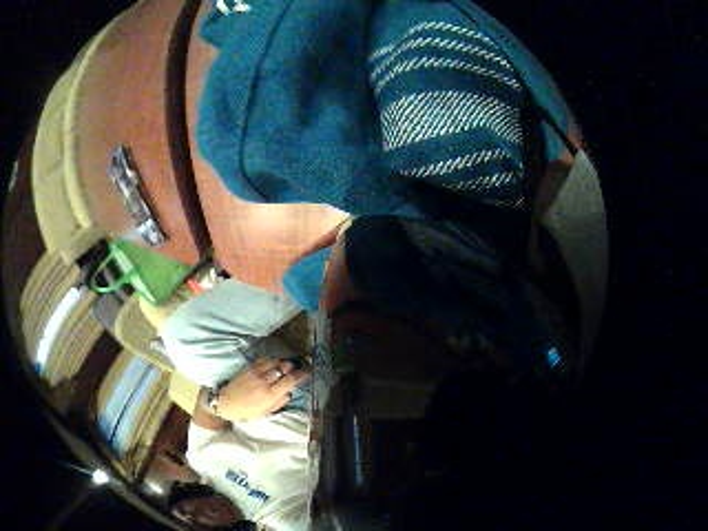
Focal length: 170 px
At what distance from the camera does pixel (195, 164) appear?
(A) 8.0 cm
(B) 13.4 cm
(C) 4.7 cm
B
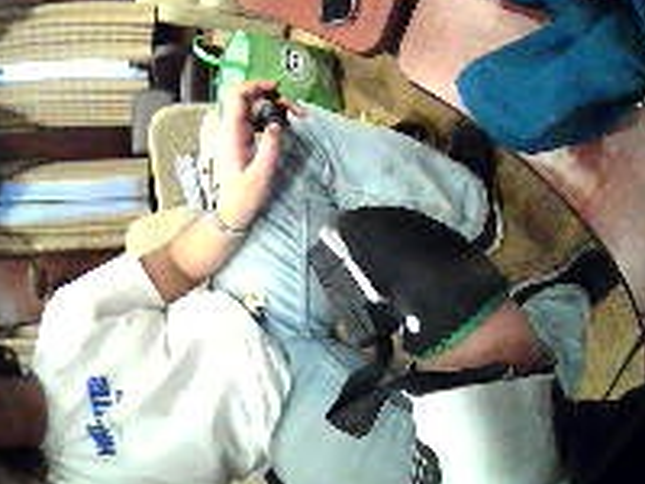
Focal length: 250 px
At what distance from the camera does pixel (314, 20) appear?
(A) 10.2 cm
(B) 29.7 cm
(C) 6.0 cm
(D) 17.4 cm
B
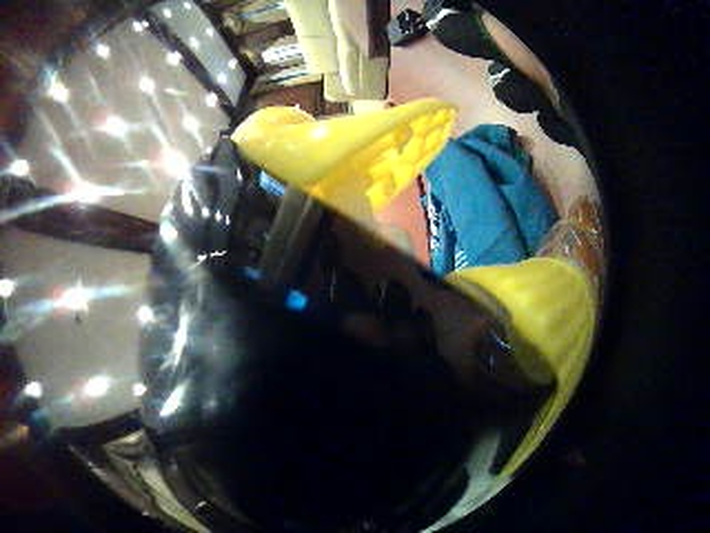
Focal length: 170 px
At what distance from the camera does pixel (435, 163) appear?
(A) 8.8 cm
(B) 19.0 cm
B
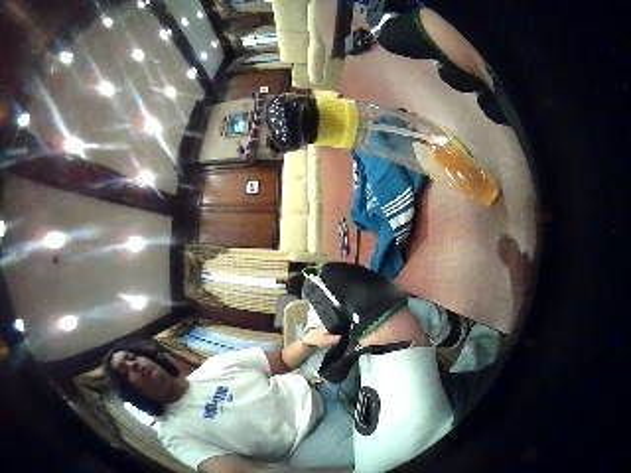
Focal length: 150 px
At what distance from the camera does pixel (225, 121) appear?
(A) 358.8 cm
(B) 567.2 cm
A
